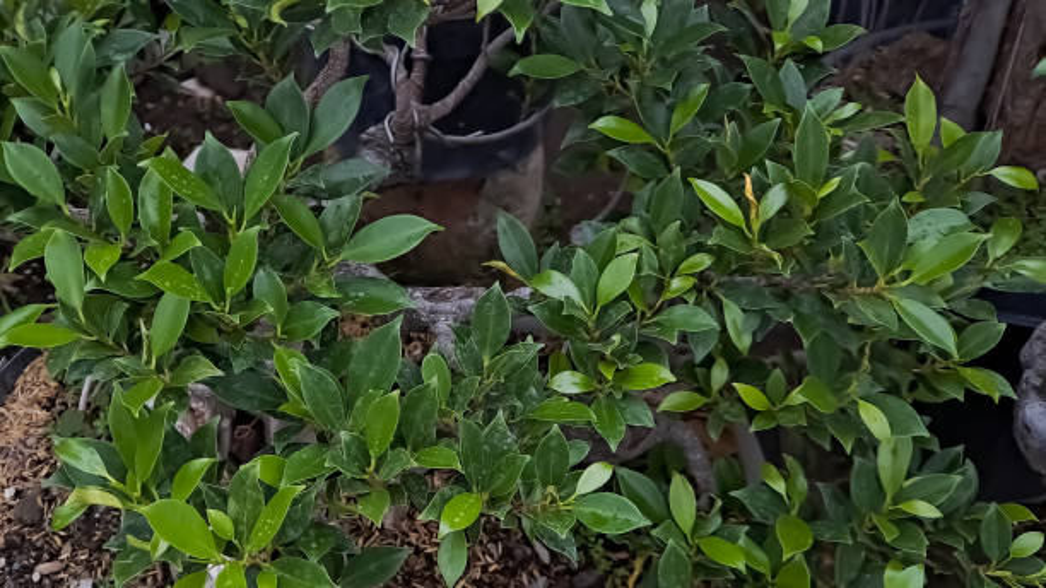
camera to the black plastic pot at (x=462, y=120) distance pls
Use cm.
113.5 cm.
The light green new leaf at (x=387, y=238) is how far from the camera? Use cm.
79.7 cm.
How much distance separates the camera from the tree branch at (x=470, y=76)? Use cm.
99.2 cm.
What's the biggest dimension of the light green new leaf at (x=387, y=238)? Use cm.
5.8 cm.
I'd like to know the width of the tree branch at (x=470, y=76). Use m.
0.011 m.
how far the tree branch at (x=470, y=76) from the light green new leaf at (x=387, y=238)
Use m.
0.236 m.
